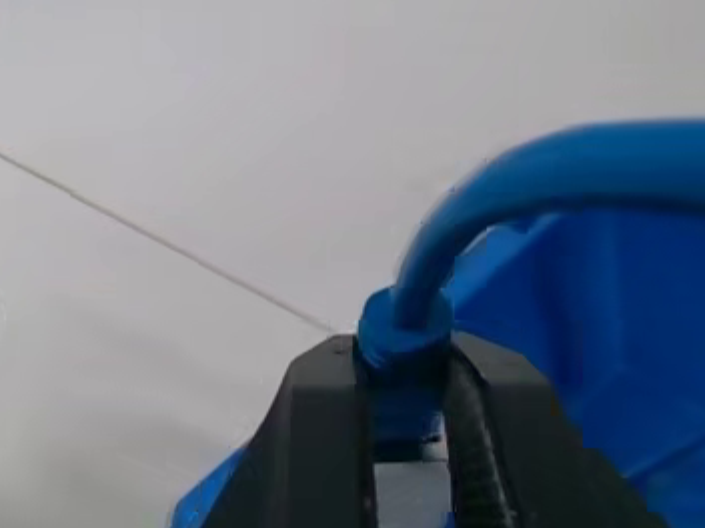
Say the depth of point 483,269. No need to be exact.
0.20 m
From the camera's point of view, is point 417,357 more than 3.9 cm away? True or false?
true
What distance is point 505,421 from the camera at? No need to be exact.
0.07 m
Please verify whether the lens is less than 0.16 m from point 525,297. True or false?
false
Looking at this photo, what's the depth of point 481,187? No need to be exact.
0.07 m
